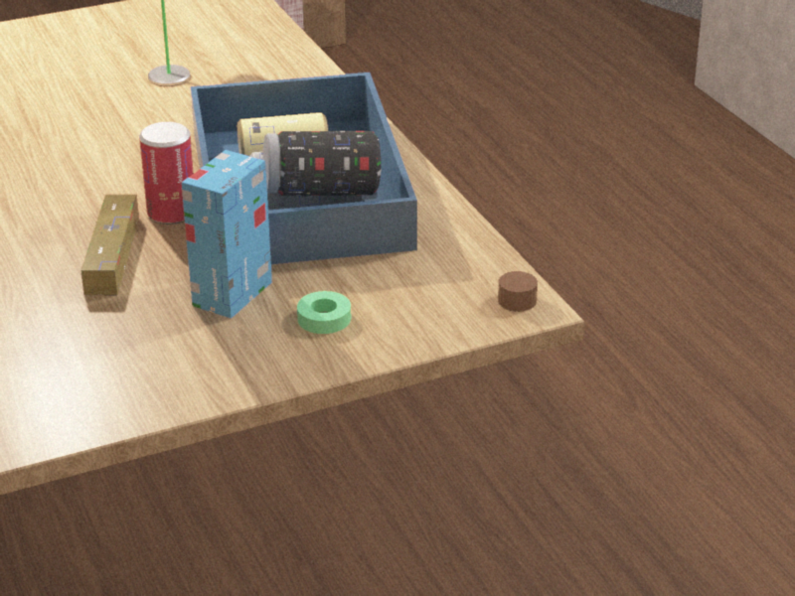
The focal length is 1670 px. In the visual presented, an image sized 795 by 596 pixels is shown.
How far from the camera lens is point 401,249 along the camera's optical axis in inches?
84.69

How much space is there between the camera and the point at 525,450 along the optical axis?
3.106 metres

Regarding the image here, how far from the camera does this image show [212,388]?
1905 millimetres

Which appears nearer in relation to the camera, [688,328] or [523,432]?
[523,432]

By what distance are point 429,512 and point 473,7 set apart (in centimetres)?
223.8

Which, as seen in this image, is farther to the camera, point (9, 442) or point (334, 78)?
point (334, 78)

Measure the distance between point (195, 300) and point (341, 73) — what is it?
681mm

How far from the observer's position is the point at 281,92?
7.916 ft

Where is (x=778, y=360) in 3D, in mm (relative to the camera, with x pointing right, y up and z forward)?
(763, -124, 3345)

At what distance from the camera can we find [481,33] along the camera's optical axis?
4.679 meters

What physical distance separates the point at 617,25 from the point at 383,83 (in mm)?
756

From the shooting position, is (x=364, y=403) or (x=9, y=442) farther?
(x=364, y=403)

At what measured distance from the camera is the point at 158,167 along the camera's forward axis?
2164 mm

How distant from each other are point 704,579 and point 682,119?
67.14 inches

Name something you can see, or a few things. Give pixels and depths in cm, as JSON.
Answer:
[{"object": "cap", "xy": [517, 291], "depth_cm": 202.0}, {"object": "box", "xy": [110, 245], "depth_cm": 209.9}]

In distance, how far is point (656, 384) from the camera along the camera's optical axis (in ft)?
10.752

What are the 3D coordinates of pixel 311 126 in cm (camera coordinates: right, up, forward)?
(-11.9, 23.7, 231.1)

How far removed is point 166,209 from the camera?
7.209ft
